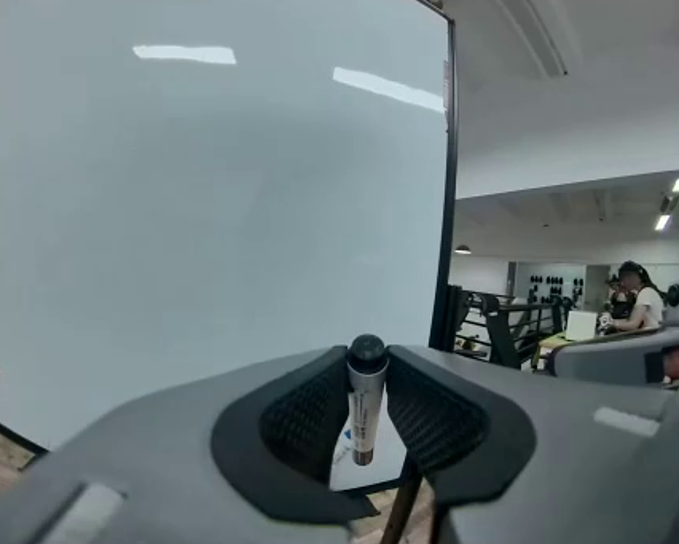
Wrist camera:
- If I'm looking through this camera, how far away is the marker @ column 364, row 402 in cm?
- 11.2 centimetres
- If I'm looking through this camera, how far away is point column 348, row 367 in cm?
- 10.5 centimetres
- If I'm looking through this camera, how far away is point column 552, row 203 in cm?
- 308.7 centimetres
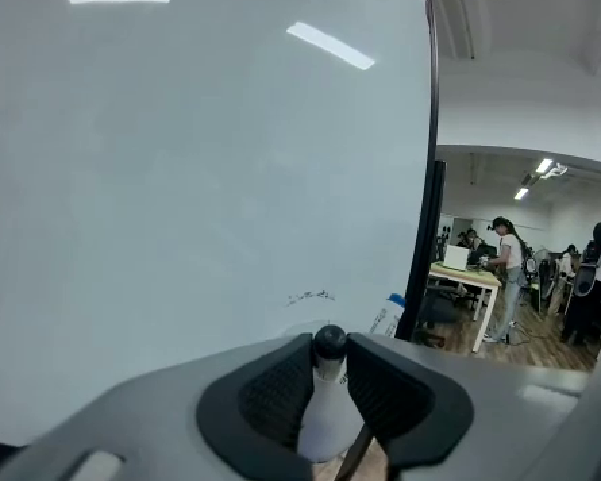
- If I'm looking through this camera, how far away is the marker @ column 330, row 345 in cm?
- 9.6 centimetres
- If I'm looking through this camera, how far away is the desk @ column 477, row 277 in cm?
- 161.2 centimetres
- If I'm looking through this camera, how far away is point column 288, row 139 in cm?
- 12.9 centimetres
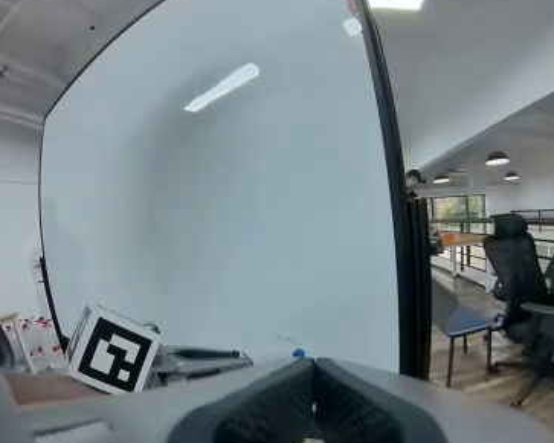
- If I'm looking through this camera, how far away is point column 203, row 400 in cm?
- 5.8 centimetres
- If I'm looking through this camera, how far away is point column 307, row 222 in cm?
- 29.3 centimetres
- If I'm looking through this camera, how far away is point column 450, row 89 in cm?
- 256.1 centimetres
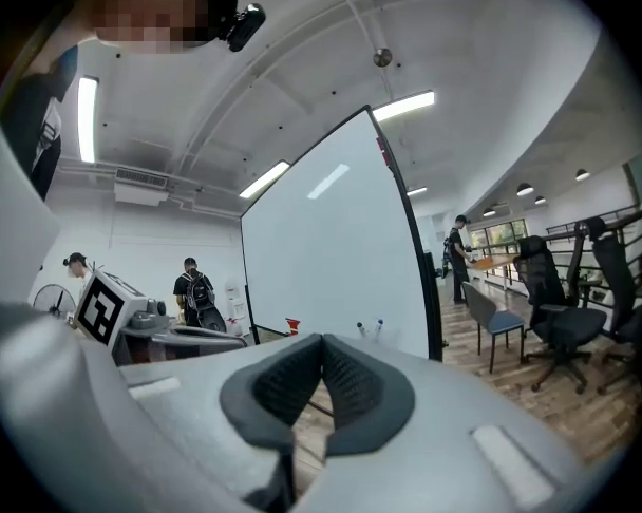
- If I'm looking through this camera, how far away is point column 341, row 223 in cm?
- 56.5 centimetres
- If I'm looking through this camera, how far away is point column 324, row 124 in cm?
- 233.2 centimetres
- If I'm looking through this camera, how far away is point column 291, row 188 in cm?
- 75.4 centimetres
